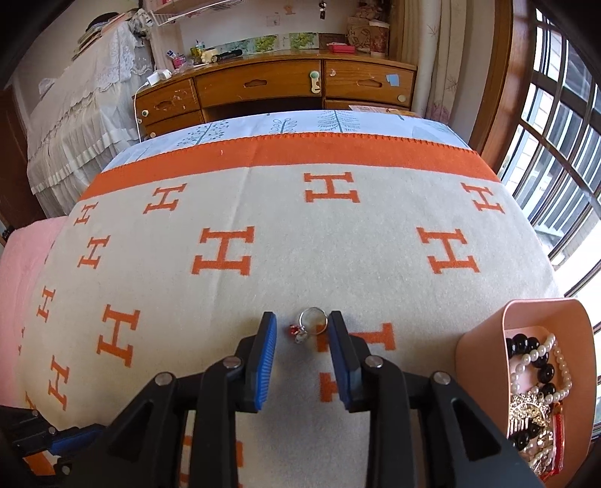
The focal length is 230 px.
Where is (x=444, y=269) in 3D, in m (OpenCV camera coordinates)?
(0.104, 0.008, 0.144)

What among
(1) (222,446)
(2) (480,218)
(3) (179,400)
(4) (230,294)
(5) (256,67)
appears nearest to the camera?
(1) (222,446)

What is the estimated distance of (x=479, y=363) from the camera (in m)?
0.083

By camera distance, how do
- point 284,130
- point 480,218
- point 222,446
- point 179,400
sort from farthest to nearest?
point 284,130 → point 480,218 → point 179,400 → point 222,446

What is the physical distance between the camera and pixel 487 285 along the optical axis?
0.437ft

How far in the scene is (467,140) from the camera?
560mm

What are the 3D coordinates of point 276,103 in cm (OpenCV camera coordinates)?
(-9.6, -60.4, 74.6)

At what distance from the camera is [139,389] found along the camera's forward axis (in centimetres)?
10.5

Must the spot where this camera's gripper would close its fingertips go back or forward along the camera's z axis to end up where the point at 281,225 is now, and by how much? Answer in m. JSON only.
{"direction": "forward", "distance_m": 0.046}

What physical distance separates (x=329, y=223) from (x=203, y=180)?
0.484 feet

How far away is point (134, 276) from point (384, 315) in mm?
193

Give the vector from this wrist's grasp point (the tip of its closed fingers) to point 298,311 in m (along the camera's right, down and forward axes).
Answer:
(-0.003, -0.005, 0.006)

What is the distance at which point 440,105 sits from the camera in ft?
1.967

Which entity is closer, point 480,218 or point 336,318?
point 336,318

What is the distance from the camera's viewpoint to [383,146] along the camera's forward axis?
24.3 centimetres

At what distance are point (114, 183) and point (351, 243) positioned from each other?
14.01 inches

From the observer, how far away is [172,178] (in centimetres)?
23.4

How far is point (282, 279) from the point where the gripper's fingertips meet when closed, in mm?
33

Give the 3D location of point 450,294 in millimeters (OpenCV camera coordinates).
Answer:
(103, 25, 133)

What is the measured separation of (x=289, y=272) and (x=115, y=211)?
24.2cm

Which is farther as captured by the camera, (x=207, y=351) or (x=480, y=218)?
(x=480, y=218)

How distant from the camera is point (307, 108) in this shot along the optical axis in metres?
0.754

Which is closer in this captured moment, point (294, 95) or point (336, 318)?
point (336, 318)

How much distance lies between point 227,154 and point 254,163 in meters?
0.050

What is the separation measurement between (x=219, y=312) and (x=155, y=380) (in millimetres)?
75

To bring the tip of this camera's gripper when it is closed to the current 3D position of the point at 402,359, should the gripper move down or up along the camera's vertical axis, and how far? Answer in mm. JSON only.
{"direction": "down", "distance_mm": 21}

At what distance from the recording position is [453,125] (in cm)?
61.8
